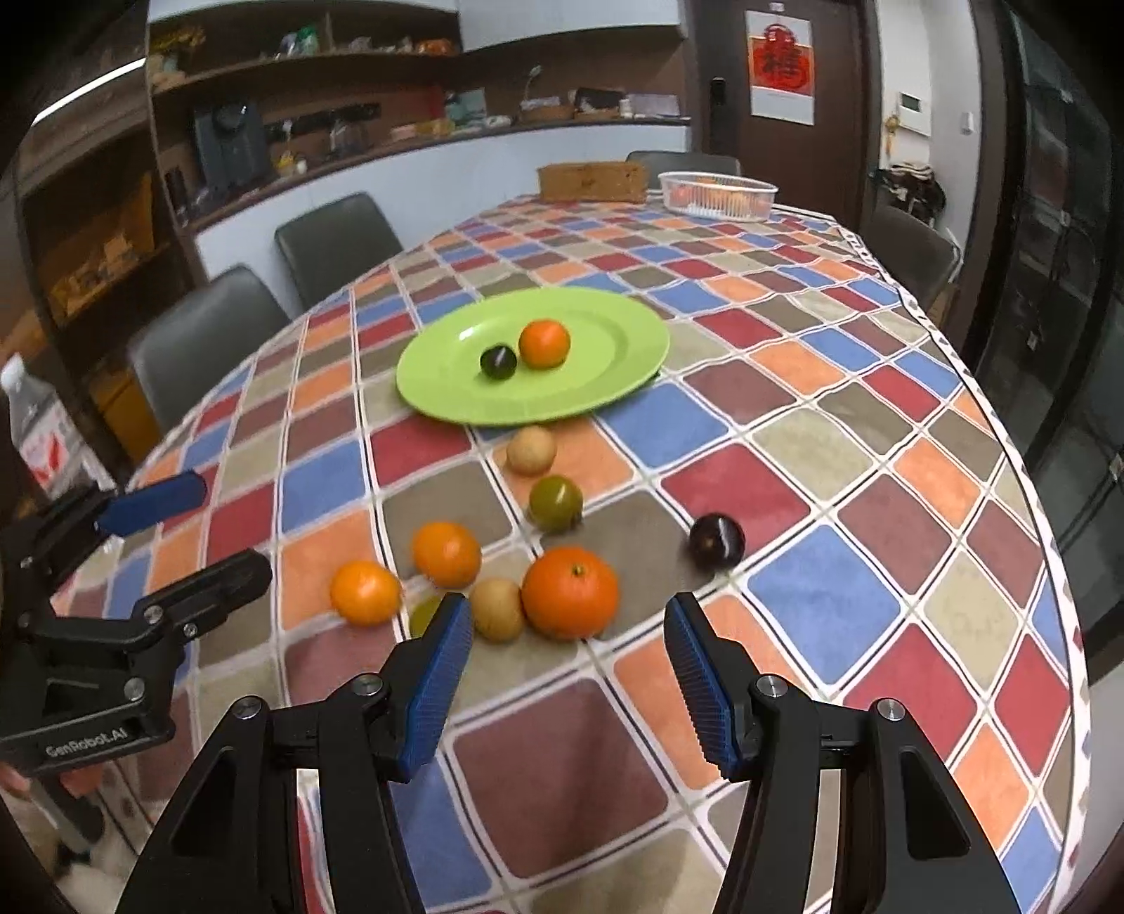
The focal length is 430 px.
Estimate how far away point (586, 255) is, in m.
0.540
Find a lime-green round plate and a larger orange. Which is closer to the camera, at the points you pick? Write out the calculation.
Lime-green round plate: at (618, 341), depth: about 33.8 cm
Larger orange: at (571, 595), depth: about 16.5 cm
Compare the depths: 16.5 < 33.8
Closer: larger orange
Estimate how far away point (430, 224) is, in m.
1.359
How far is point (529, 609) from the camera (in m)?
0.172
